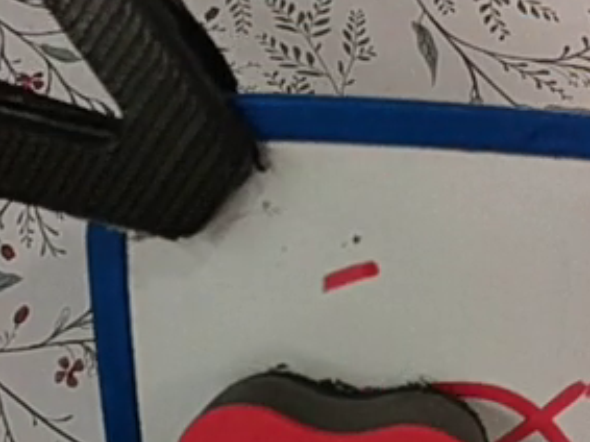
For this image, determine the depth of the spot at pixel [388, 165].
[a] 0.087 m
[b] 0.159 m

a

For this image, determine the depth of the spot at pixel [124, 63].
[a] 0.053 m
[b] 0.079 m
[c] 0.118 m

b

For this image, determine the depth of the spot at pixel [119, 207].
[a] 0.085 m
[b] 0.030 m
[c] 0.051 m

a

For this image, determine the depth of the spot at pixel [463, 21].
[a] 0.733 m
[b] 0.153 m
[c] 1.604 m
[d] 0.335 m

d

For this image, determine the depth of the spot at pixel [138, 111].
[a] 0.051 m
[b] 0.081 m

b

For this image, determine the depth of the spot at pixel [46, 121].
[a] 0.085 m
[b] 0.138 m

a

